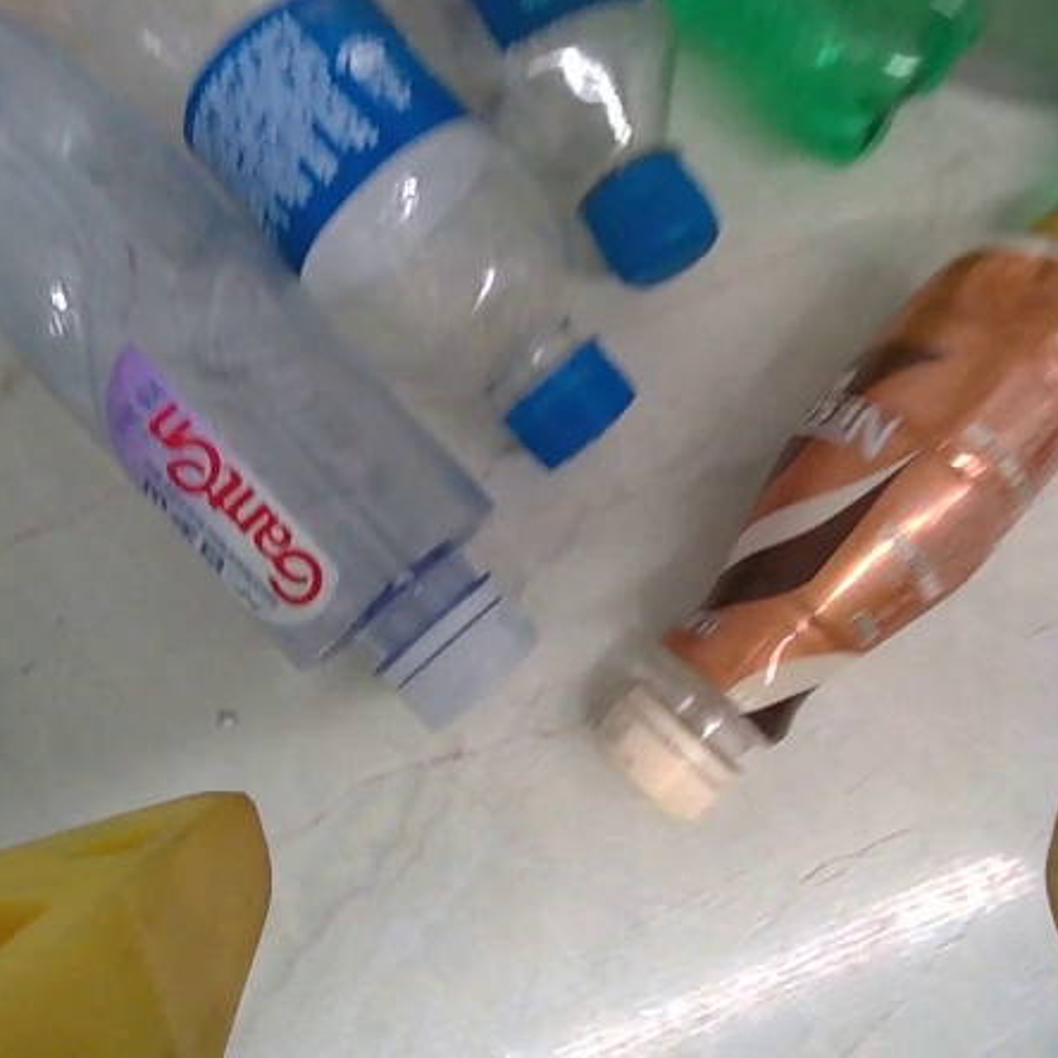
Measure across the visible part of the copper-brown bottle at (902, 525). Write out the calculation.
Real size ~ 5.1 cm
Opposite edges: (797, 439), (966, 578)
Apparent size = sqrt((966 - 797)**2 + (578 - 439)**2) = 219 px
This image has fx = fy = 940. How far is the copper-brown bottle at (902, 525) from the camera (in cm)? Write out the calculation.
Distance = focal length * real size / apparent size = 940 * 5.1 / 219 = 21.9 cm
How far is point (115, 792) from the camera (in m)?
0.210
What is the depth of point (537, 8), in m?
0.214
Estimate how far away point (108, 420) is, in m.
0.184
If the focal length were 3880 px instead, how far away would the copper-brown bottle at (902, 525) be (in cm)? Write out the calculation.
Distance = focal length * real size / apparent size = 3880 * 5.1 / 219 = 90.4 cm
